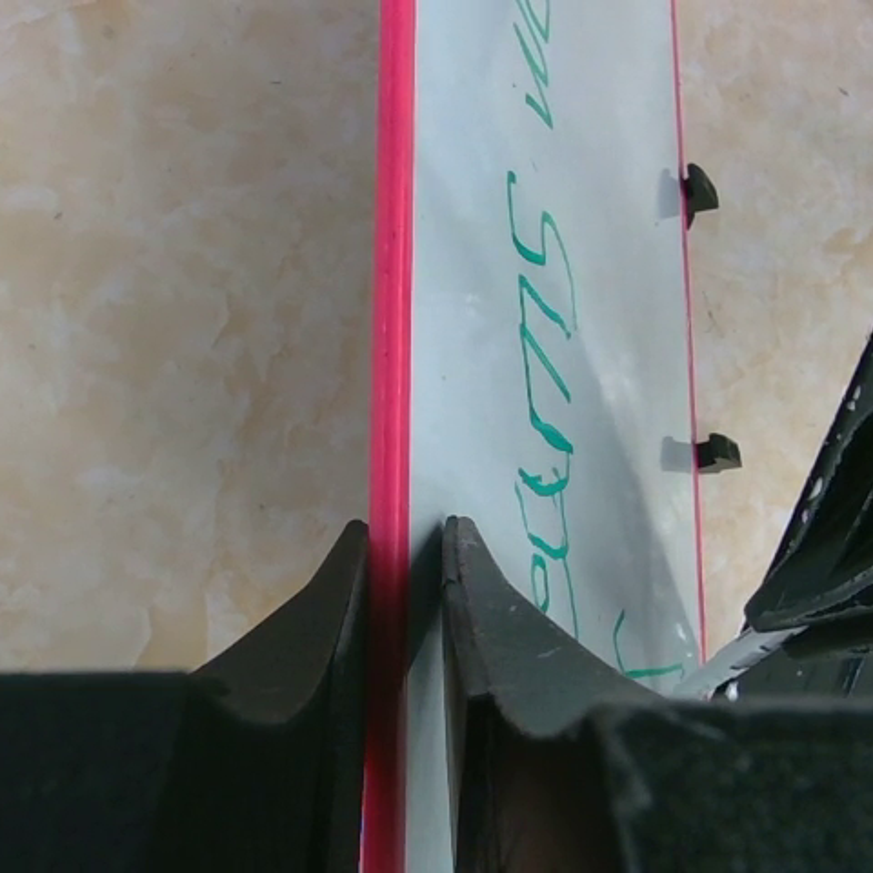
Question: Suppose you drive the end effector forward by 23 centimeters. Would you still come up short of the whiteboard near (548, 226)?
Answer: no

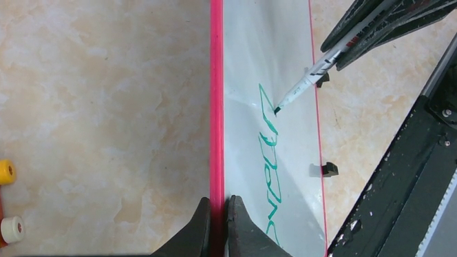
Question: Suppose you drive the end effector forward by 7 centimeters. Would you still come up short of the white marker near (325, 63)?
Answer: yes

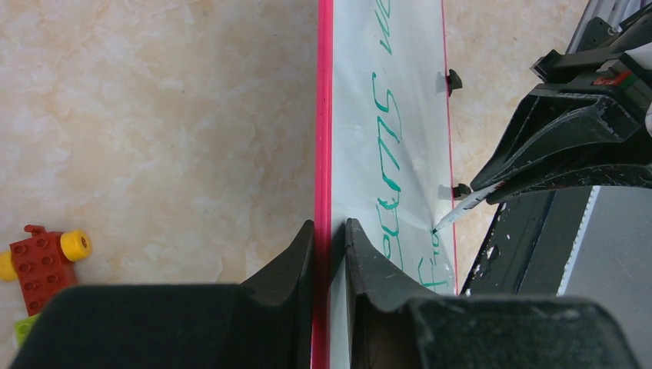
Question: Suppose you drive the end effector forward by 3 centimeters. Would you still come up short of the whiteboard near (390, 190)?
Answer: yes

